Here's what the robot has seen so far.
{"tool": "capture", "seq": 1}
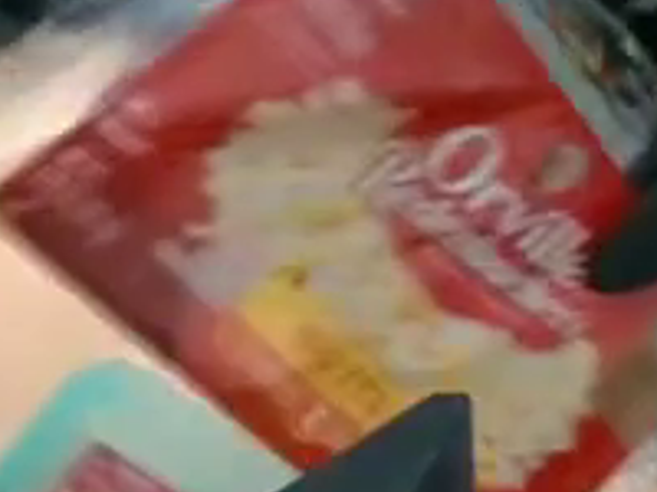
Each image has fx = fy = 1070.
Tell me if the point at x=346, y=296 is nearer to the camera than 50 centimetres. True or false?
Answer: True
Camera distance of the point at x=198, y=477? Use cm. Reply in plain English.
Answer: The point at x=198, y=477 sits about 36.9 centimetres away.
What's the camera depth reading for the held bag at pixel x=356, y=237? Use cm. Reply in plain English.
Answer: 24.0 centimetres, roughly.
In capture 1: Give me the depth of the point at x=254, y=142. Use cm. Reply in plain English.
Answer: It's roughly 23.0 centimetres from the lens.
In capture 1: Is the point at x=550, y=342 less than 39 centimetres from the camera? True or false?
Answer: True
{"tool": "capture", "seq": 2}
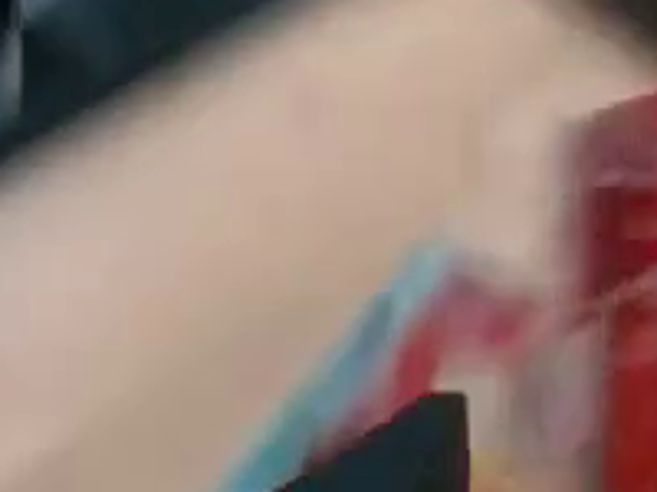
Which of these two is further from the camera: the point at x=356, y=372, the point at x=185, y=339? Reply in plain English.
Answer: It would be the point at x=185, y=339.
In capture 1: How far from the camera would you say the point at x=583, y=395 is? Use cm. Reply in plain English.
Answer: Roughly 26.2 centimetres.
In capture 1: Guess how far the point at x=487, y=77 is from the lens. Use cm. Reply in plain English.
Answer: 24.0 centimetres.
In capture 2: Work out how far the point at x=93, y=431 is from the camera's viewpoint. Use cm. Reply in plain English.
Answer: Roughly 46.2 centimetres.
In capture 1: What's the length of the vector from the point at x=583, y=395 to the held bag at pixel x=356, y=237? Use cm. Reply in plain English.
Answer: My estimate is 7.3 centimetres.
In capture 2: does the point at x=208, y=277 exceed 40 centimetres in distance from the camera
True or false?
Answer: True
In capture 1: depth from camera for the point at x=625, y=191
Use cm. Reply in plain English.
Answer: It's roughly 25.7 centimetres from the lens.
